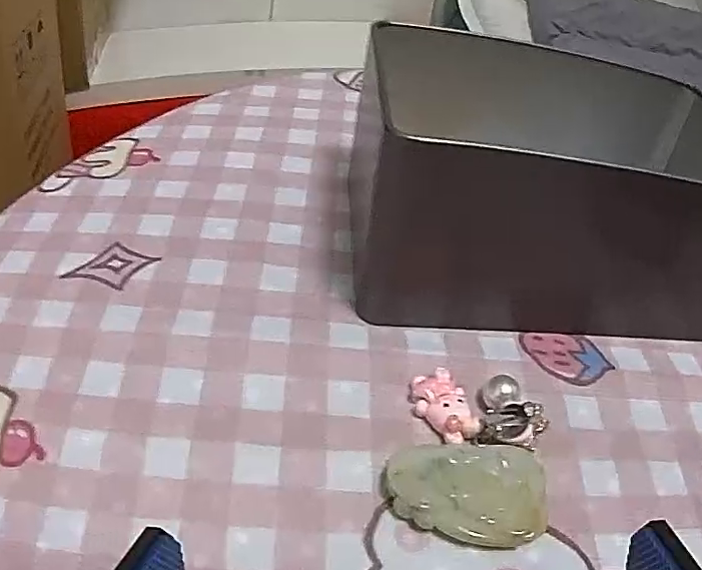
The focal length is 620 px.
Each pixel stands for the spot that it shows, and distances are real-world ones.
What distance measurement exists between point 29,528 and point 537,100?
0.233m

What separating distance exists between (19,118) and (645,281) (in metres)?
0.727

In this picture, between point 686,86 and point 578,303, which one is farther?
point 686,86

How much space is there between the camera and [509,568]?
5.41 inches

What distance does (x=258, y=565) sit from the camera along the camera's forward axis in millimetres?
133

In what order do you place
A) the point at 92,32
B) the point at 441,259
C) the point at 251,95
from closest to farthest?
the point at 441,259
the point at 251,95
the point at 92,32

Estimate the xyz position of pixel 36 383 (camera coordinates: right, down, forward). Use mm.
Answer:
(-93, 26, 164)

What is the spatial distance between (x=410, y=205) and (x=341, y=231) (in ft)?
0.218

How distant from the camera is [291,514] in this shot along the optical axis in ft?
0.473

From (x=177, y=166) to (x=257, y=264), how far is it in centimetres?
7.3

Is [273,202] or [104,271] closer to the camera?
[104,271]

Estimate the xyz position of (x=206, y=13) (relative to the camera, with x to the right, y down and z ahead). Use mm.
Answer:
(-324, -604, 1257)

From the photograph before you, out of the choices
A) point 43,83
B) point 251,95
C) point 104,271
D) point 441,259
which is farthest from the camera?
point 43,83

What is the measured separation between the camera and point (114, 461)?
14.9 centimetres

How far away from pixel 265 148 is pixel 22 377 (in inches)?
5.73

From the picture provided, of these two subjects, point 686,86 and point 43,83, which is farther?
point 43,83

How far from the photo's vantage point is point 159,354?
0.177 metres

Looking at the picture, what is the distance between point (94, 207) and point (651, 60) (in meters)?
1.127

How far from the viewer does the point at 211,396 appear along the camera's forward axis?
0.168 metres

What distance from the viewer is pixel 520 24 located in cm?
115.3

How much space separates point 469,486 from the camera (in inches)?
5.84

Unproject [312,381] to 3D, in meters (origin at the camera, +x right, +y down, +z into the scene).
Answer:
(-0.011, 0.027, 0.176)

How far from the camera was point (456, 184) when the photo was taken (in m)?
0.161
